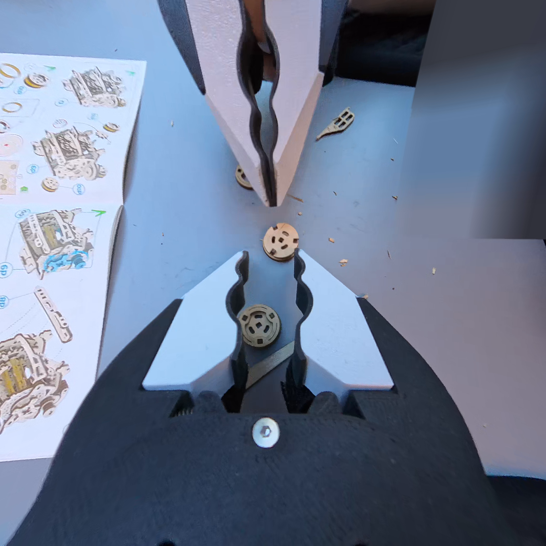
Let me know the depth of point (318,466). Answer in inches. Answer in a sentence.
The camera is separated from point (318,466) by 1.8in.

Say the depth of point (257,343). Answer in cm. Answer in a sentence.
From the lens, point (257,343) is about 14.3cm away.

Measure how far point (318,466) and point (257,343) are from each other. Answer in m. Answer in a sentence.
Measured in 3D, the distance from point (318,466) to point (257,343) is 0.100m.

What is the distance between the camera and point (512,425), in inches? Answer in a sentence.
The camera sees point (512,425) at a depth of 5.6in.

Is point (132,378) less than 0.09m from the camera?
Yes.

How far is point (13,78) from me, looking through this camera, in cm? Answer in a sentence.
Seen from the camera, point (13,78) lies at a depth of 19.5cm.

